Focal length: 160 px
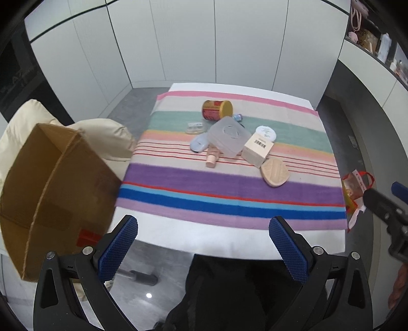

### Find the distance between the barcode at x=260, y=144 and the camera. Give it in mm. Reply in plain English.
Somewhere near 310 mm.

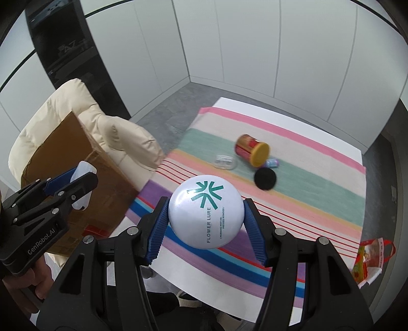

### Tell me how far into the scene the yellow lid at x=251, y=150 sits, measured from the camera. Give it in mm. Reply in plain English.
310 mm or so.

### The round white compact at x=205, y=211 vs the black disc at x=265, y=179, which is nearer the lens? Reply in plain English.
I'd say the round white compact.

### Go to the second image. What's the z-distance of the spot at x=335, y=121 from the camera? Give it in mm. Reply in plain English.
It's roughly 819 mm from the lens.

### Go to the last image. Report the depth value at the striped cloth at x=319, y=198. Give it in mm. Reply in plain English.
Around 283 mm.

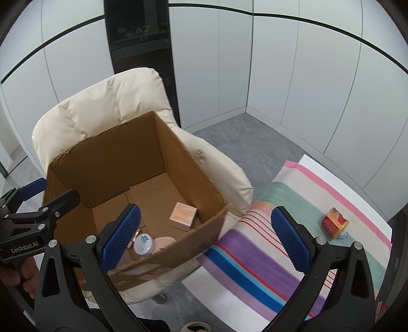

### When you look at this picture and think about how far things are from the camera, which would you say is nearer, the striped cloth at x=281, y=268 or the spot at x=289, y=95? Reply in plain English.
The striped cloth at x=281, y=268 is the nearer one.

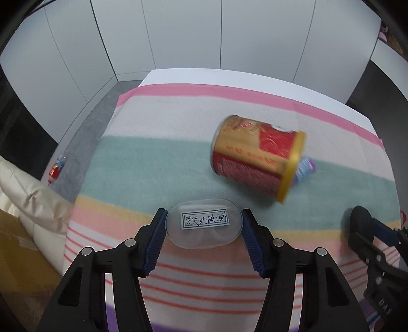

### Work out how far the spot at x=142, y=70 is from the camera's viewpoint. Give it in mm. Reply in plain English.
The camera is 947 mm from the spot at x=142, y=70.

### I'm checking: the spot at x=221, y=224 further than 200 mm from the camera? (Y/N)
N.

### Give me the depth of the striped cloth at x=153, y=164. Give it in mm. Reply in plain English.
The camera is 157 mm from the striped cloth at x=153, y=164.

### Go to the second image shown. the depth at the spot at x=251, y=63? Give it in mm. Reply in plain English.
It's roughly 972 mm from the lens.

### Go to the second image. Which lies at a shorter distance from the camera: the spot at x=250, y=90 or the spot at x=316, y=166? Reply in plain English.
The nearer one is the spot at x=316, y=166.

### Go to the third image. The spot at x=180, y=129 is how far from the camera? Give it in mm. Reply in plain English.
About 487 mm from the camera.

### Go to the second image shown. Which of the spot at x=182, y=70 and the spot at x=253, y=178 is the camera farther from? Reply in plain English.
The spot at x=182, y=70 sits farther back.

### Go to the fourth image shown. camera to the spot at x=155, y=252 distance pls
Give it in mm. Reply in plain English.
Somewhere near 82 mm.

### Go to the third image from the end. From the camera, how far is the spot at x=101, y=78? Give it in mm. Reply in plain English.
814 mm.

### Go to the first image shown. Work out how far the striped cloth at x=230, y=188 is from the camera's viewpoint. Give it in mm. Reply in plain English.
It's 315 mm away.

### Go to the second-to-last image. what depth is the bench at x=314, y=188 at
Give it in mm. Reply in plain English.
The bench at x=314, y=188 sits about 381 mm away.

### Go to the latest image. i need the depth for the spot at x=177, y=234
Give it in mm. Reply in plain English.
Roughly 105 mm.

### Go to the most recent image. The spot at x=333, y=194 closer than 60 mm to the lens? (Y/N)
N.

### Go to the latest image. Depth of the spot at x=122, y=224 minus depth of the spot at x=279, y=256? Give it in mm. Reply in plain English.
By about 67 mm.

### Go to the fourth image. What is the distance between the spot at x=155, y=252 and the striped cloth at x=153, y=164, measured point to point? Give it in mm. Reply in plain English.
~98 mm

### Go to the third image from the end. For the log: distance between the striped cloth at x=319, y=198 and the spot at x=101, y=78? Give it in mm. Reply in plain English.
Straight line: 1297 mm.

